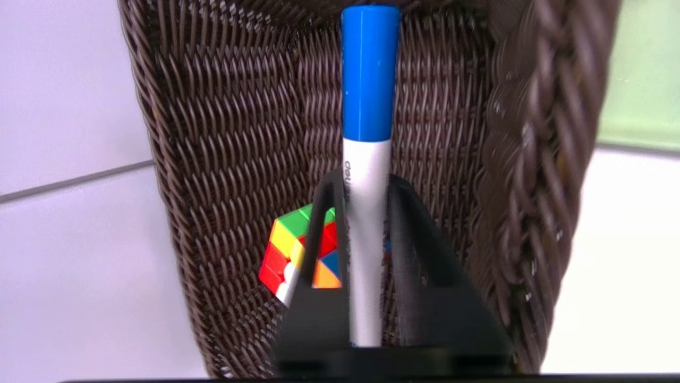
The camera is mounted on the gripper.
Report the depth value at the point at 622,366. Approximately 7.0 inches
Which of the point at 110,79 and the marker located at 366,176 is the camera farther from? The point at 110,79
distance from the point at 88,89 to the marker located at 366,176? Approximately 5.9 inches
Q: distance between the point at 110,79 and the point at 203,56? Approximately 1.9 inches
From this vantage point, how far off is the point at 425,81? Approximately 7.4 inches
How long would a straight line from the point at 195,57 to the point at 622,366 be? Approximately 11.1 inches
What's the depth to the point at 88,89? Approximately 6.6 inches
Q: distance between the point at 177,139 and the point at 425,81? Approximately 5.5 inches
